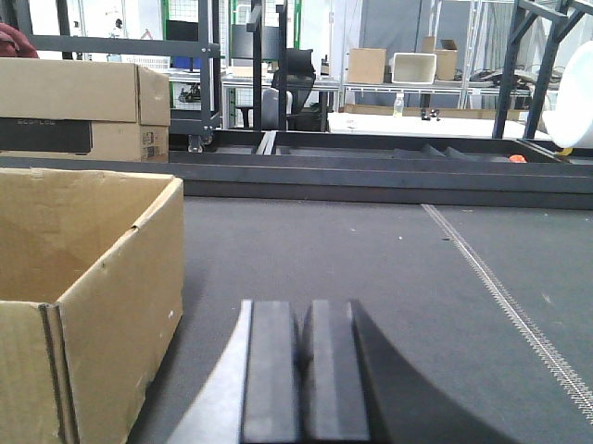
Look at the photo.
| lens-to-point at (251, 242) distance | 33 in |
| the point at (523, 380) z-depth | 20 in |
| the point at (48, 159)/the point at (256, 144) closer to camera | The point at (48, 159) |
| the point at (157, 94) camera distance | 46 in |
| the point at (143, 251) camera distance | 16 in |
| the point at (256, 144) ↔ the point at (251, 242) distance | 42 in |
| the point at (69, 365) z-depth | 11 in |
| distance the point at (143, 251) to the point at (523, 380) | 17 in |
